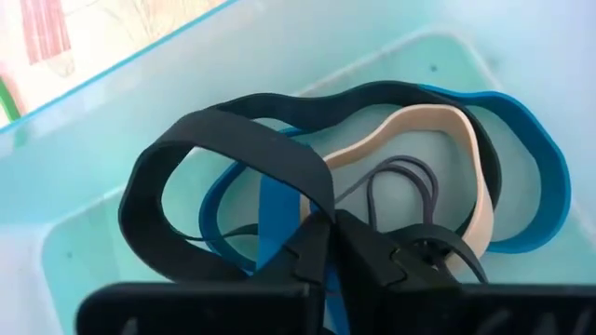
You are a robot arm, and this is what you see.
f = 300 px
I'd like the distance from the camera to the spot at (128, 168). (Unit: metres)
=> about 0.153 metres
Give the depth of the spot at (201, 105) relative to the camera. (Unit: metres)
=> about 0.151 metres
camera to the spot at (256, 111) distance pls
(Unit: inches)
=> about 5.3 inches
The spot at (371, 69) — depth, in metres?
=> about 0.141 metres
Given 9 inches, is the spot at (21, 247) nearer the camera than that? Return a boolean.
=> true
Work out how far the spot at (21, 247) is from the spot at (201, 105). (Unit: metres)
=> about 0.120 metres
